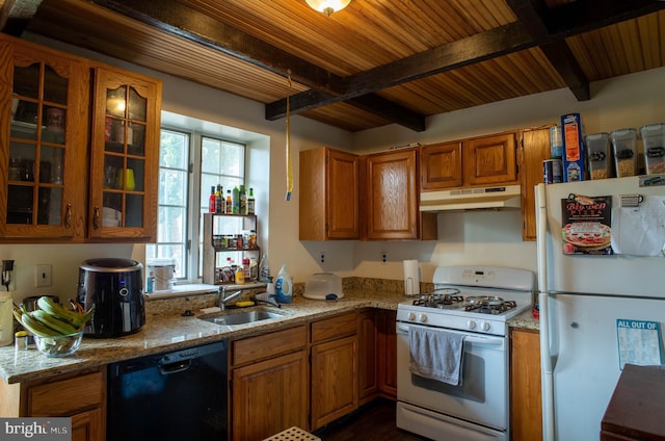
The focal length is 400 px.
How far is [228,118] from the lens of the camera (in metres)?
2.94

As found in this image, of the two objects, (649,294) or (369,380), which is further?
(369,380)

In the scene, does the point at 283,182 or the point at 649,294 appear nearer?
the point at 649,294

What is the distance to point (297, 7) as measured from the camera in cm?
187

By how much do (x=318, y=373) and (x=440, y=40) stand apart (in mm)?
2170

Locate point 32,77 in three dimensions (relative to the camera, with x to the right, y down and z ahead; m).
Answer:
(-1.38, -0.66, 1.84)

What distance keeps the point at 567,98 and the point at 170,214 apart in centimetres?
296

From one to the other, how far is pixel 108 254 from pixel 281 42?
1548mm

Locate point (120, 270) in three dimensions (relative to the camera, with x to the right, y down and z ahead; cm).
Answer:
(-106, 25, 198)

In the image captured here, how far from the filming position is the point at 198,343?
198cm

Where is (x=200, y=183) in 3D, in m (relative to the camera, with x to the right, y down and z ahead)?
(-1.00, -0.28, 3.00)

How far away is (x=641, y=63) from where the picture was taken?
2.47 meters

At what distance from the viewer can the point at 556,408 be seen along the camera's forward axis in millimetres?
2098

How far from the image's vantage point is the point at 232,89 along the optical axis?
2.89 metres

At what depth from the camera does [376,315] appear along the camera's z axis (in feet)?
10.5

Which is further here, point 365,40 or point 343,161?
point 343,161

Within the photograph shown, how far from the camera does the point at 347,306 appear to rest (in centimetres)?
288

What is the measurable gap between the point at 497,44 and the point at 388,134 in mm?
1809

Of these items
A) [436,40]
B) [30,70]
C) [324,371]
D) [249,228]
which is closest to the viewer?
[30,70]

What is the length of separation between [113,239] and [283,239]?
145 cm

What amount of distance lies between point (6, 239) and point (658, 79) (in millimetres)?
3722

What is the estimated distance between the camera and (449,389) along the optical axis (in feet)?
8.30

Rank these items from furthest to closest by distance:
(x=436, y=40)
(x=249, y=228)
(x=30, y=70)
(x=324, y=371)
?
(x=249, y=228) > (x=324, y=371) > (x=436, y=40) > (x=30, y=70)
